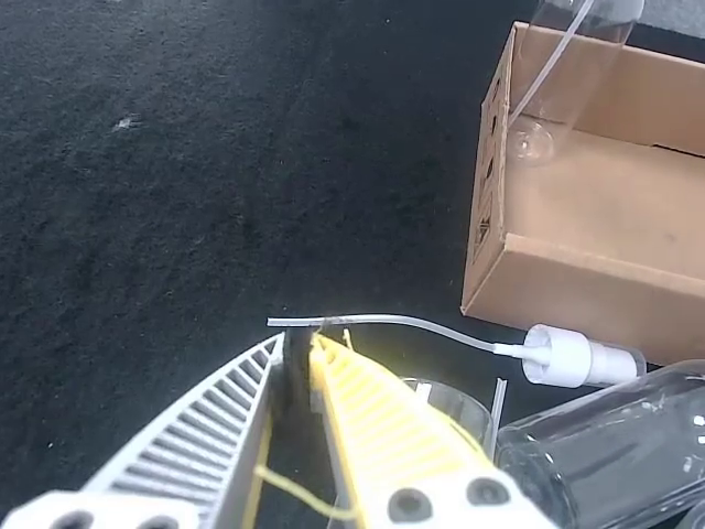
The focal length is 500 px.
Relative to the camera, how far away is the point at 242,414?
103 millimetres

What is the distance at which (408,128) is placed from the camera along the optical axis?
0.302 m

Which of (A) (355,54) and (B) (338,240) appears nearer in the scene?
(B) (338,240)

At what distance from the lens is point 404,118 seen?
30.6 centimetres

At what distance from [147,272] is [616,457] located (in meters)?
0.202

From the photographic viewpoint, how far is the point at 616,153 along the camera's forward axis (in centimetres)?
29.3

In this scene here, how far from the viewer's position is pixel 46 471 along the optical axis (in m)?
0.183

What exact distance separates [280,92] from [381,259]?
13.7 cm

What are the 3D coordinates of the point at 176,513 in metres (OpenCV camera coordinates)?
(-0.023, 0.035, 0.070)

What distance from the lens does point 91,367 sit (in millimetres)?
206

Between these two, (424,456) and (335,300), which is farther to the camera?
(335,300)

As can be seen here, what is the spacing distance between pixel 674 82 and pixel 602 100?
3.6 centimetres

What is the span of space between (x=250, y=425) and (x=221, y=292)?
0.133 m

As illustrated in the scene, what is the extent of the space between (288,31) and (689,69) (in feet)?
0.798

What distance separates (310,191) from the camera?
0.264 m

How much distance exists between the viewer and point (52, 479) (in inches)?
7.17

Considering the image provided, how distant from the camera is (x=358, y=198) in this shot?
0.263 m

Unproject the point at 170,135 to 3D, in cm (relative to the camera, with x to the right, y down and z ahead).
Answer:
(-9.7, -6.9, 28.3)

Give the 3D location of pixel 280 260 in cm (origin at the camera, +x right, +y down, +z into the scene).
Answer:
(-2.9, 0.1, 23.6)

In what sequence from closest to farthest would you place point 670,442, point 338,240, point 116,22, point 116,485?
point 116,485 < point 670,442 < point 338,240 < point 116,22

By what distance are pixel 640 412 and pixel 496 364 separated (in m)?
0.054

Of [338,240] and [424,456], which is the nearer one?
[424,456]

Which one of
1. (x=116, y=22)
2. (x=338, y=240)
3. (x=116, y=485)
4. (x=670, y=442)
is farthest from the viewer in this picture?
(x=116, y=22)
